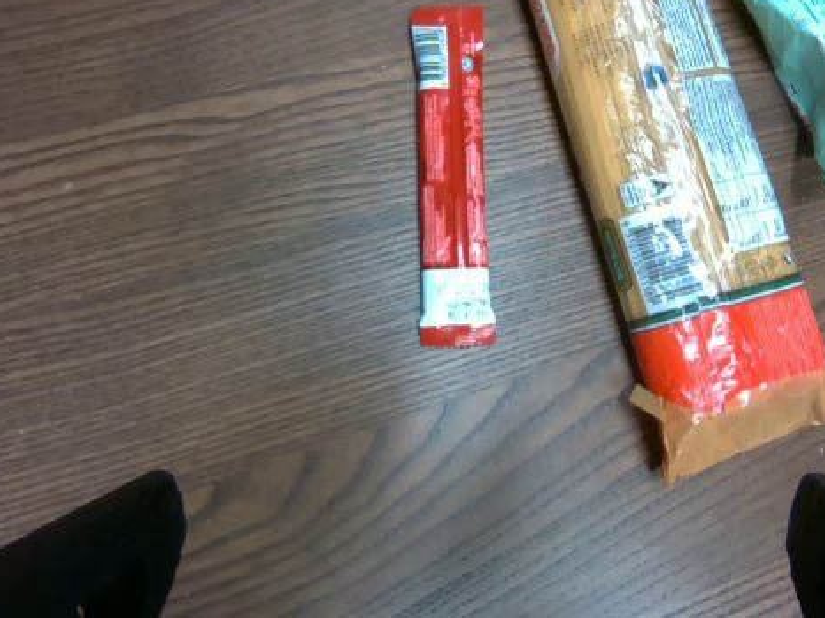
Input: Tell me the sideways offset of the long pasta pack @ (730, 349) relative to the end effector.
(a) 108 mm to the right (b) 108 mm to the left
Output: (a) 108 mm to the right
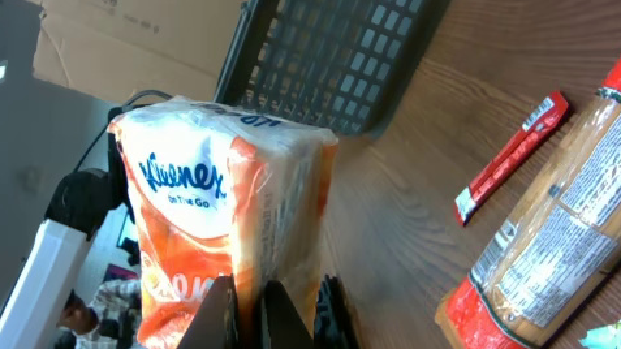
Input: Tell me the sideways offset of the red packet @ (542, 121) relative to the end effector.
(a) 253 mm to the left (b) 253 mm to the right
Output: (b) 253 mm to the right
